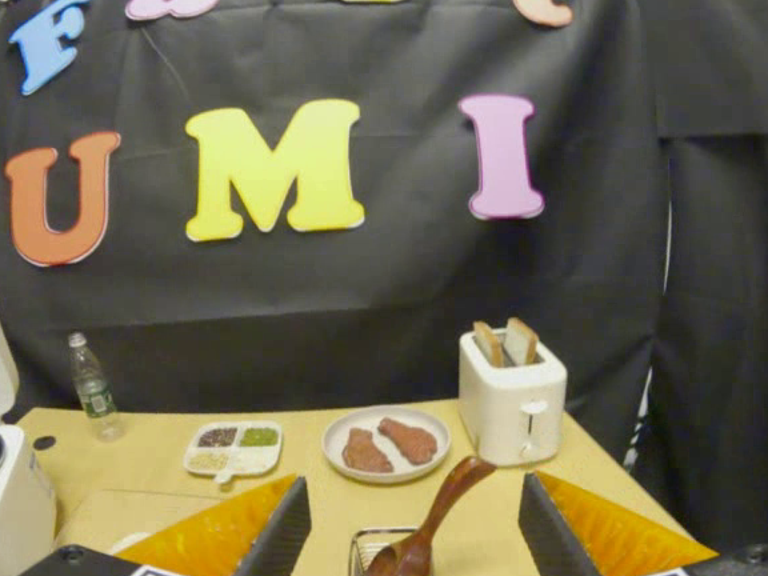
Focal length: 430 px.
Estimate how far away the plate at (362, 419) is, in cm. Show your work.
Physical size ≈ 20.0 cm
Opposite edges: (322, 445), (448, 445)
Size in pixels = 448 − 322 = 126 px
Distance from the camera = focal length × physical size ÷ size in pixels = 430 × 20.0 ÷ 126 = 68.3 cm
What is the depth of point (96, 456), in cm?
55.4
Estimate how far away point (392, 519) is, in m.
0.491
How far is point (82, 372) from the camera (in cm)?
55.8
